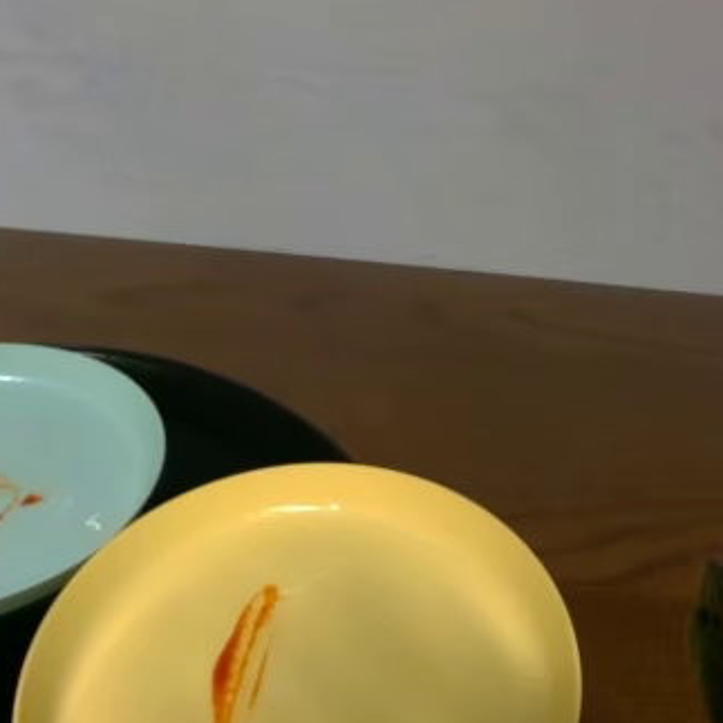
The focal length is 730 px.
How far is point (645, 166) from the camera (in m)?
0.586
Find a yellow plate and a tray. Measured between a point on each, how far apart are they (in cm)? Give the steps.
Yellow plate: pixel (316, 618), depth: about 27.6 cm
Tray: pixel (231, 430), depth: about 38.3 cm
Difference in the image plane: about 7.6 cm
Depth difference = 38.3 - 27.6 = 10.7 cm
Distance = sqrt(difference in the image plane^2 + depth difference^2) = sqrt(7.6^2 + 10.7^2) = 13.1 cm
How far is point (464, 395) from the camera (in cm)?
45.5
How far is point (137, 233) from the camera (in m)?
0.603
